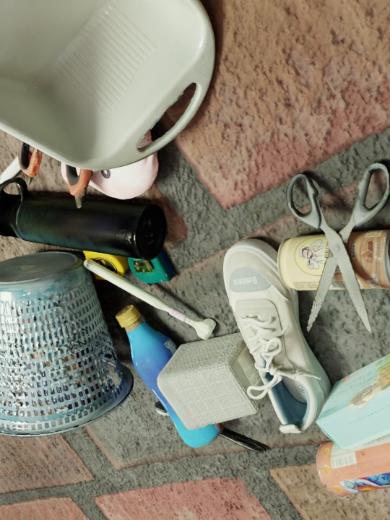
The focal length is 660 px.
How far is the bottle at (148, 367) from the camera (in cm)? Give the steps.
Endpoints: (127, 306), (204, 445)
Real size ~ 21.9 cm
Apparent size = sqrt((204 - 127)**2 + (445 - 306)**2) = 159 px
Depth = focal length * real size / apparent size = 660 * 21.9 / 159 = 90.9 cm
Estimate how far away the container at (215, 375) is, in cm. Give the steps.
Endpoints: (161, 393), (256, 369)
Real size ~ 12.5 cm
Apparent size = sqrt((256 - 161)**2 + (393 - 369)**2) = 98 px
Depth = focal length * real size / apparent size = 660 * 12.5 / 98 = 84.2 cm
